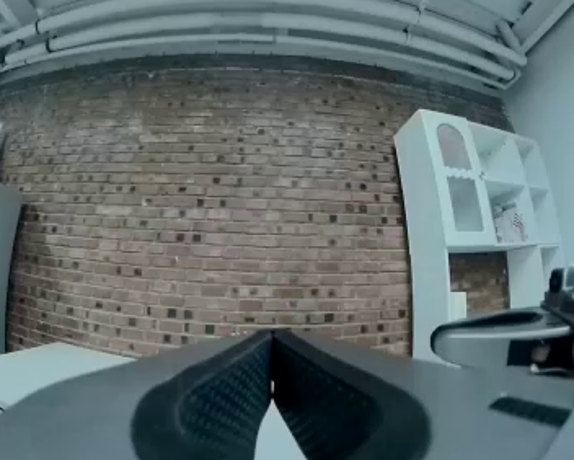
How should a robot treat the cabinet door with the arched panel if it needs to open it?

It should pull the door gently and slowly along its swing, keeping the gripper clear of the panels.

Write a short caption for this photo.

A wrist camera's view over dark gripper fingers towards a brick wall and pale shelving under white pipes.

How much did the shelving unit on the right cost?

The photo can't tell you that, as no price is shown.

Say the depth of the point at column 56, row 367. Roughly is fine.

25 in

